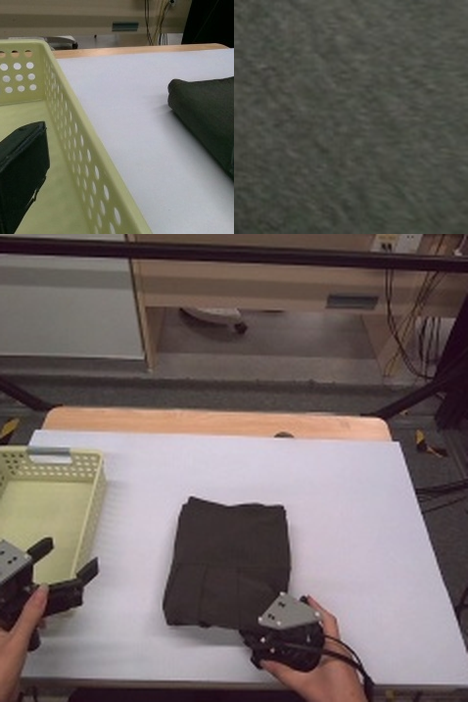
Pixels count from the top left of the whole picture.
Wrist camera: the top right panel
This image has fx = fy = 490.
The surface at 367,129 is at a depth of 7.0 centimeters.
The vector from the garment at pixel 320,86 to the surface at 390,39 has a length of 1.2 centimeters.
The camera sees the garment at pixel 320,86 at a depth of 6.9 centimeters.
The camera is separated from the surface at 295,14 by 6.8 centimeters.
